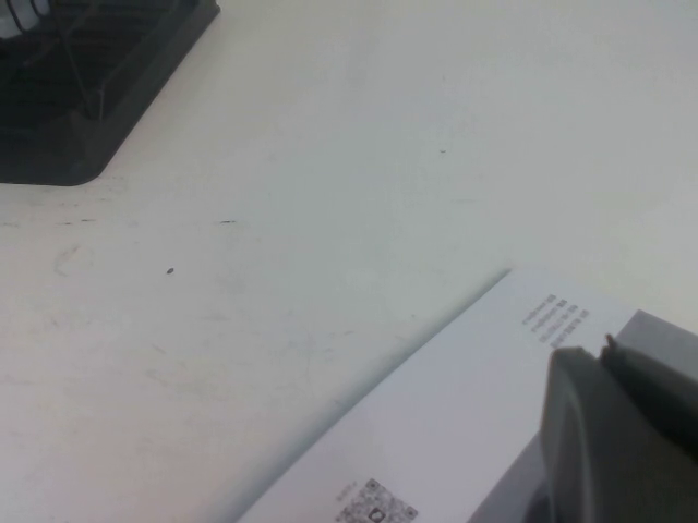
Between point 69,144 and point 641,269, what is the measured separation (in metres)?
0.325

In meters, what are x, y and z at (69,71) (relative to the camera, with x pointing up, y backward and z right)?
(0.128, -0.428, -0.174)

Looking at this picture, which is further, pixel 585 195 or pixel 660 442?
pixel 585 195

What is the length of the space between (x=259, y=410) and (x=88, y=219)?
6.93 inches

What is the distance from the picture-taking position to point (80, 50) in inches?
18.84

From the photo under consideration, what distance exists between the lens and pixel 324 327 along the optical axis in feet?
1.007

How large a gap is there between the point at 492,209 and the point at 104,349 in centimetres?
21.7

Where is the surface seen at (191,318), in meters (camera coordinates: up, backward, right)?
(-0.024, -0.315, -0.071)

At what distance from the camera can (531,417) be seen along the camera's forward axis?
0.262 metres

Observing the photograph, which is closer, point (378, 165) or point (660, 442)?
point (660, 442)

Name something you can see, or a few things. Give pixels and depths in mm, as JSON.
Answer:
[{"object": "QR code", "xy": [376, 507], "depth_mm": 236}]

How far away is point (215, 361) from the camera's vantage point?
294mm

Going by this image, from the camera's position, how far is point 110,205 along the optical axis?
39.0 cm

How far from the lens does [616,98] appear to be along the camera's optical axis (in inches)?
18.32

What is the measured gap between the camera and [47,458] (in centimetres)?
26.0

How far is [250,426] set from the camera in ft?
0.876

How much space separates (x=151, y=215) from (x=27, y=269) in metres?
0.071

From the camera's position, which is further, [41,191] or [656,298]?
[41,191]
